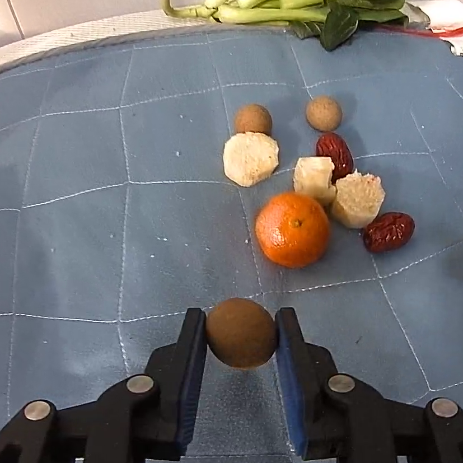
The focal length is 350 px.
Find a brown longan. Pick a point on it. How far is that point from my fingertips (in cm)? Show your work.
Where the fingertips would meet: at (238, 320), depth ≈ 13.1 cm
Brown longan: at (241, 333), depth ≈ 10.7 cm
Ahead = object depth - fingertip depth = 10.7 - 13.1 = -2.4 cm
Right of the fingertips ≈ 0.1 cm
Down from the fingertips ≈ -0.2 cm
Total distance = sqrt(ahead^2 + right^2 + down^2) = sqrt((-2.4)^2 + 0.1^2 + (-0.2)^2) = 2.4 cm
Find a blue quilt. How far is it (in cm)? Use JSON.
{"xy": [78, 221], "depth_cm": 17.3}
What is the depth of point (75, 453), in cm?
6.3
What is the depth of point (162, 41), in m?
0.25
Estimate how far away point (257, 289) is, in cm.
16.2
